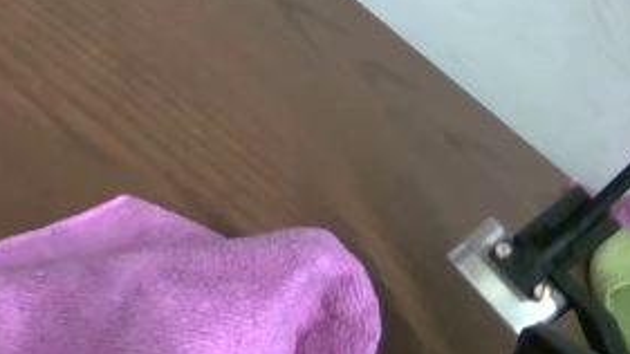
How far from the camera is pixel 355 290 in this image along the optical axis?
0.259 metres

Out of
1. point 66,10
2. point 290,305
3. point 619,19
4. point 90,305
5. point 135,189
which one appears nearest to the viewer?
point 90,305

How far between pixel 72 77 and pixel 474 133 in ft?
1.453

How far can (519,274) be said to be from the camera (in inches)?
10.98

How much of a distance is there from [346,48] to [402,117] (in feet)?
0.228

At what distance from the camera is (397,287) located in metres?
0.450

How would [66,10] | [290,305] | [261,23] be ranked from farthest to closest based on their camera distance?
[261,23], [66,10], [290,305]

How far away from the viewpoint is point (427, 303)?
18.32 inches

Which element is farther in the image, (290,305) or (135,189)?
(135,189)

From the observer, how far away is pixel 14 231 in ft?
0.856

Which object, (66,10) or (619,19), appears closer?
(66,10)

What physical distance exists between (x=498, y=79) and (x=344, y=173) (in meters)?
0.339

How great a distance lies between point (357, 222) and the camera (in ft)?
1.492

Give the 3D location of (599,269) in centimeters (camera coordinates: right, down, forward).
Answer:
(23.6, 7.6, 69.2)

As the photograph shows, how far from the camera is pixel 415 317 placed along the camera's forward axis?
1.471ft

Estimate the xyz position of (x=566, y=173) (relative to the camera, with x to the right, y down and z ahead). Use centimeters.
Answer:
(25.7, -0.7, 84.0)

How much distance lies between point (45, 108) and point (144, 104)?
0.064m

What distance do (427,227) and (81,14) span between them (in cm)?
27.7

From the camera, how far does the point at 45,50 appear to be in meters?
0.323

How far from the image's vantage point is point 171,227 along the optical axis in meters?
0.312

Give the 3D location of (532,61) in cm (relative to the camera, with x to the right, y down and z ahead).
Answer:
(20.3, -11.3, 74.7)

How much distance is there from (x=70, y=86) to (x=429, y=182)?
31.0 centimetres

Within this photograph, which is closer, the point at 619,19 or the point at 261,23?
the point at 261,23
